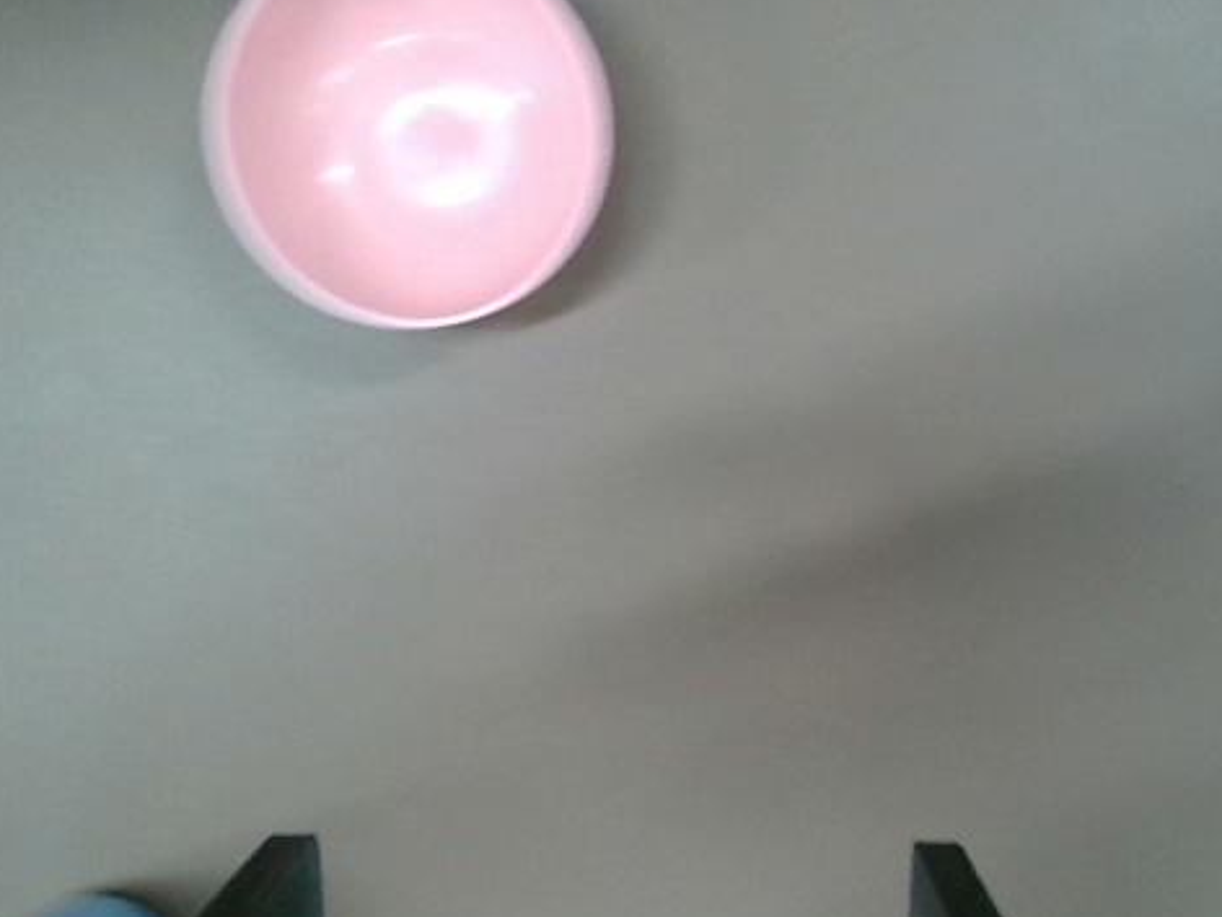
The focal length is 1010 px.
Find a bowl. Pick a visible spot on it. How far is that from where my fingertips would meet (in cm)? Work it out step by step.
Where the fingertips would meet: pixel (626, 866), depth: about 16.4 cm
Bowl: pixel (407, 97), depth: about 38.3 cm
Forward = object depth - fingertip depth = 38.3 - 16.4 = 21.9 cm
Right of the fingertips: about -9.9 cm
Down from the fingertips: about -21.5 cm
Straight-line distance = sqrt(forward^2 + right^2 + down^2) = sqrt(21.9^2 + (-9.9)^2 + (-21.5)^2) = 32.2 cm
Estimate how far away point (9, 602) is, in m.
0.419
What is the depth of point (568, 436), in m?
0.422
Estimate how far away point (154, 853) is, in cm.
44.0
